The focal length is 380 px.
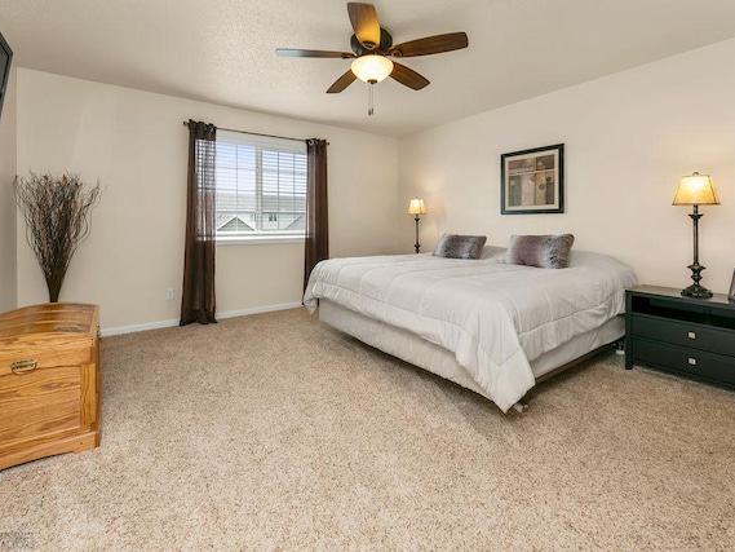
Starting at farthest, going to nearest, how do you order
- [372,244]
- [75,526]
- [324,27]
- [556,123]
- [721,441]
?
1. [372,244]
2. [556,123]
3. [324,27]
4. [721,441]
5. [75,526]

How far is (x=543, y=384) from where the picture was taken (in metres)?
2.53

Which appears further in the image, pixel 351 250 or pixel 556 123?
pixel 351 250

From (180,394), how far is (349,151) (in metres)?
3.83

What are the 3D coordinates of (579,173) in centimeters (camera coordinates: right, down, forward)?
(202, -97, 354)

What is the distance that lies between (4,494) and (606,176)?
441 cm

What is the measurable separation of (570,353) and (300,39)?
9.44 ft

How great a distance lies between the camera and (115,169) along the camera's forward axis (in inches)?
144

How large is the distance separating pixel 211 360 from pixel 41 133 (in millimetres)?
2524

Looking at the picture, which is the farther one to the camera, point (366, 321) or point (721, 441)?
point (366, 321)

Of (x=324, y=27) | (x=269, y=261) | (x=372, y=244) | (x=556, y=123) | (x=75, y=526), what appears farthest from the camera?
(x=372, y=244)

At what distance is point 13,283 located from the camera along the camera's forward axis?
3.22 metres

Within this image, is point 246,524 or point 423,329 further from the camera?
point 423,329

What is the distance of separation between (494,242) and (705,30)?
2365 millimetres

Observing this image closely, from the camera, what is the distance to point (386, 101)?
3962mm

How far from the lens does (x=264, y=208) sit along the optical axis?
4.60 m

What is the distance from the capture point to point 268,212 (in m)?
4.63

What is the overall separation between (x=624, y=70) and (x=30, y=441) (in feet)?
15.4

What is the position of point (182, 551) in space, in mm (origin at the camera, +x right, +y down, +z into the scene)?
(-600, 895, 1229)

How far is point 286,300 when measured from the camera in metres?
4.83

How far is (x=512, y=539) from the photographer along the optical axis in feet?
4.16

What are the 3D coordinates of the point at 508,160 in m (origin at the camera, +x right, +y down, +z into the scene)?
(1.55, -1.26, 4.10)

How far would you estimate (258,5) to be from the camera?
2290 millimetres
